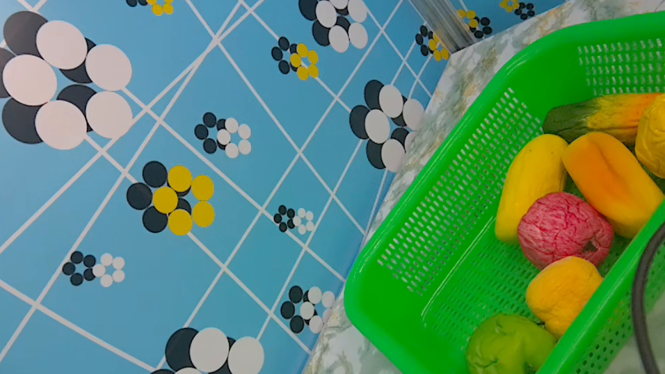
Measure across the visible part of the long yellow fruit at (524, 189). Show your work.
True span ~ 10.6 cm
Endpoints: (495, 223), (566, 142)
Apparent span = sqrt((566 - 495)**2 + (223 - 142)**2) = 108 px
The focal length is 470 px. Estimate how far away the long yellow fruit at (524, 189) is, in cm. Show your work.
Distance = focal length * true span / apparent span = 470 * 10.6 / 108 = 46.1 cm
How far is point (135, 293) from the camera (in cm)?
58.6
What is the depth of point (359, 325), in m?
0.478
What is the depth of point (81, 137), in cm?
56.5
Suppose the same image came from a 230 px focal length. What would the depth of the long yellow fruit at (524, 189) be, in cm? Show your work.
Distance = focal length * true span / apparent span = 230 * 10.6 / 108 = 22.6 cm
